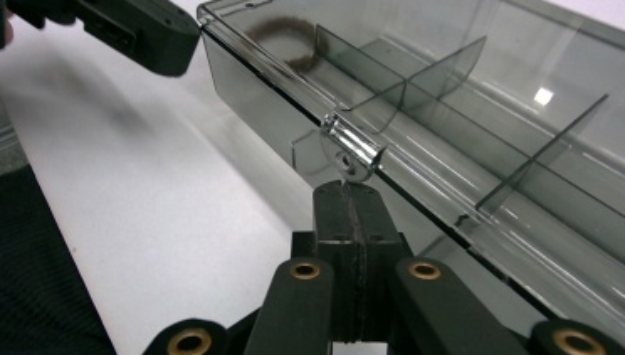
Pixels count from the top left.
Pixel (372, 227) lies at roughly 8.0 centimetres from the camera.
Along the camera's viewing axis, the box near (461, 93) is 19.1 centimetres out.
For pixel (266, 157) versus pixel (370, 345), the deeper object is pixel (266, 157).
